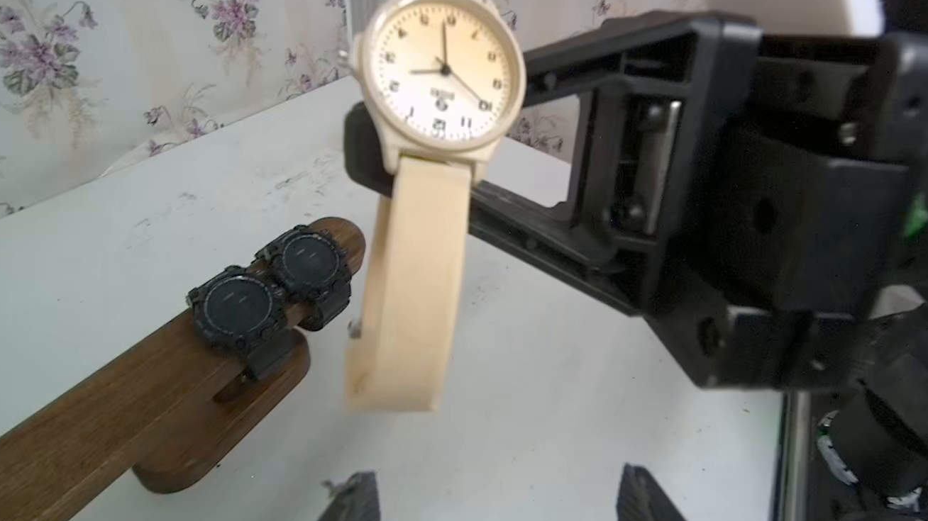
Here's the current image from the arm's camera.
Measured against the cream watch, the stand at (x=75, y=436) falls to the left in the image.
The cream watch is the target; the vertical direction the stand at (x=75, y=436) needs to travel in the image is up.
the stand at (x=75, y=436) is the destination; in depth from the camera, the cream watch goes farther
